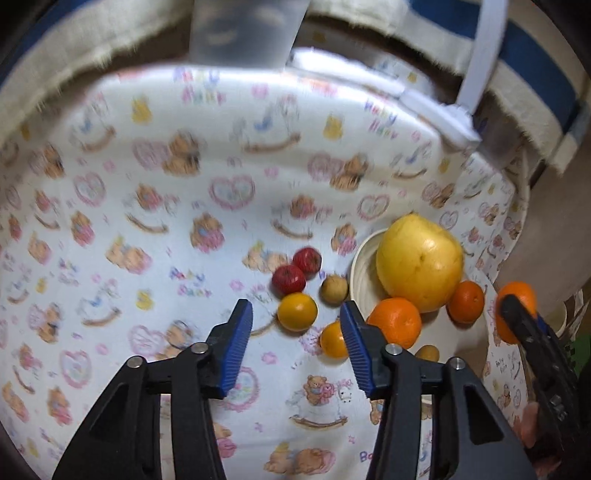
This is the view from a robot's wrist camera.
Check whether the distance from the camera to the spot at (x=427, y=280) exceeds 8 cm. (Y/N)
Y
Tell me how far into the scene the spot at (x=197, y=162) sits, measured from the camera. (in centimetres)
It's 14.4 cm away.
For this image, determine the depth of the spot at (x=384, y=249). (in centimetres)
The spot at (x=384, y=249) sits about 18.4 cm away.
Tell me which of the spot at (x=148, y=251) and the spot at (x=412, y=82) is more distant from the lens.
The spot at (x=412, y=82) is more distant.
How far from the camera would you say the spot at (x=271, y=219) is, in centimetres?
Depth: 19.6 cm.
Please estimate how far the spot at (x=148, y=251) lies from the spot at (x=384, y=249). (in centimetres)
About 20.6 cm, straight-line.
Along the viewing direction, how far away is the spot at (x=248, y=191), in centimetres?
17.2 cm.
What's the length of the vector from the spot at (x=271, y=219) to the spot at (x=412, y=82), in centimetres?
~25.8 cm
